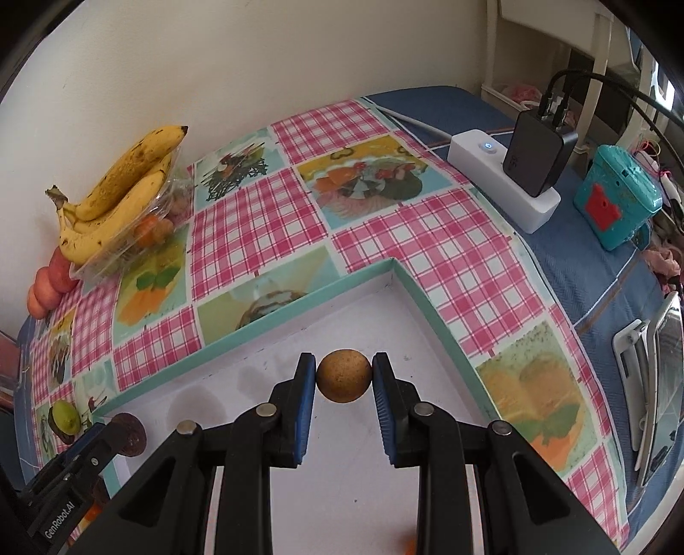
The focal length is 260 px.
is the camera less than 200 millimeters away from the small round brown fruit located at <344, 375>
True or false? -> true
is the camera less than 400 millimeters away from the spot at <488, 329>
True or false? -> true
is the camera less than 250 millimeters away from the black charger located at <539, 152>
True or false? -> true
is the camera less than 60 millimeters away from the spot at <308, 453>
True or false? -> false
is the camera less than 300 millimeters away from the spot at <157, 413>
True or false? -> true
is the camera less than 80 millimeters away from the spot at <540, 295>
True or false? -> false
